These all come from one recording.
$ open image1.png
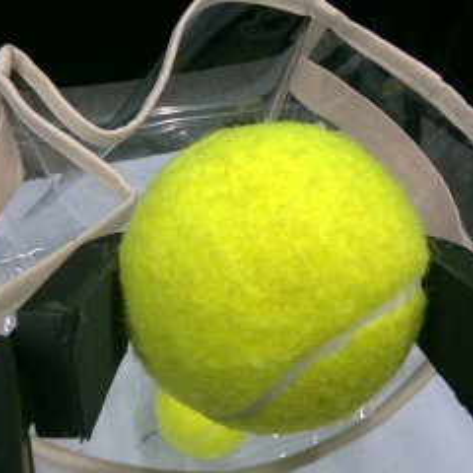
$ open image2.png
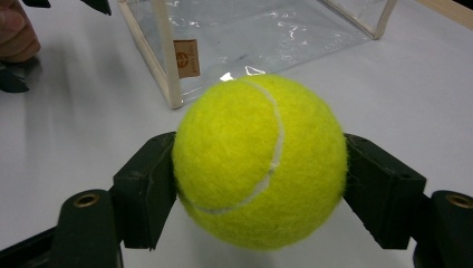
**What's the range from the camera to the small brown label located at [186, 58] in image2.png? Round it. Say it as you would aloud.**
Nineteen centimetres.

